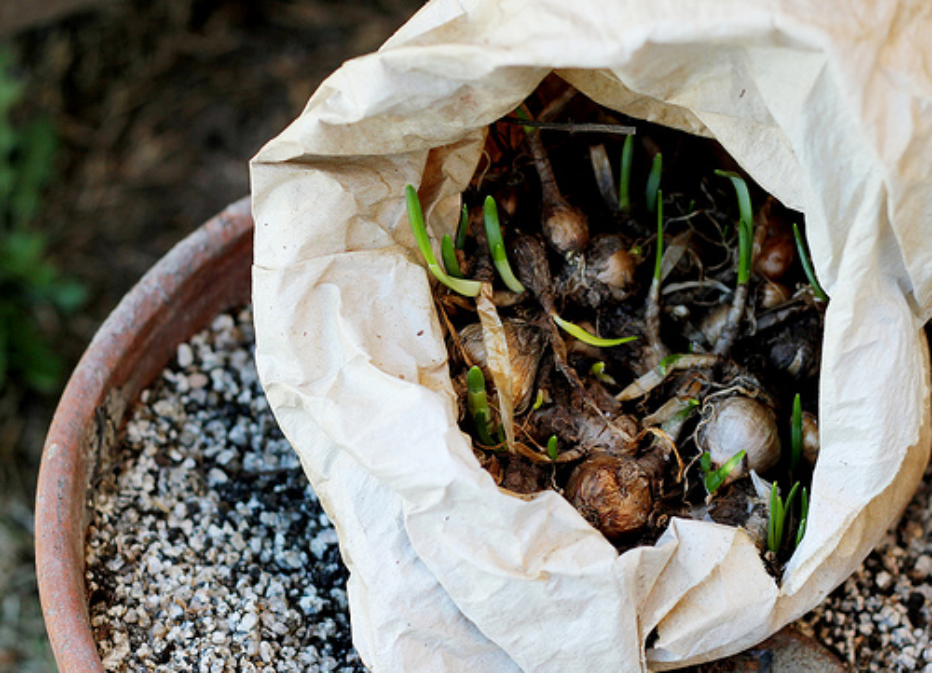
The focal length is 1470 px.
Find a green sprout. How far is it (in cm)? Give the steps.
Position in the image: (429, 252)
Edge pixels: (405, 187), (466, 295)
Size in pixels = sqrt((466 - 405)^2 + (295 - 187)^2) = 124 px
Physical size ≈ 4.0 cm
Distance from the camera = focal length * physical size / size in pixels = 1470 * 4.0 / 124 = 47.4 cm
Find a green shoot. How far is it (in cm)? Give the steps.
Position in the image: (742, 226)
Edge pixels: (737, 174), (746, 284)
Size in pixels = sqrt((746 - 737)^2 + (284 - 174)^2) = 110 px
Physical size ≈ 3.6 cm
Distance from the camera = focal length * physical size / size in pixels = 1470 * 3.6 / 110 = 48.1 cm
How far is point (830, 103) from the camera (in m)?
0.41
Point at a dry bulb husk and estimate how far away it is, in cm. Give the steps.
Position in the image: (740, 435)
Edge pixels: (705, 409), (778, 461)
Size in pixels = sqrt((778 - 705)^2 + (461 - 409)^2) = 90 px
Physical size ≈ 2.9 cm
Distance from the camera = focal length * physical size / size in pixels = 1470 * 2.9 / 90 = 47.4 cm
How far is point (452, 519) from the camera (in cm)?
42.4
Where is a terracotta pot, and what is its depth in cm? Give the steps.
Position in the image: (110, 399)
Edge pixels: (58, 668), (237, 202)
Size in pixels = sqrt((237 - 58)^2 + (668 - 202)^2) = 499 px
Physical size ≈ 17.9 cm
Distance from the camera = focal length * physical size / size in pixels = 1470 * 17.9 / 499 = 52.7 cm
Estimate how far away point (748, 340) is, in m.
0.51
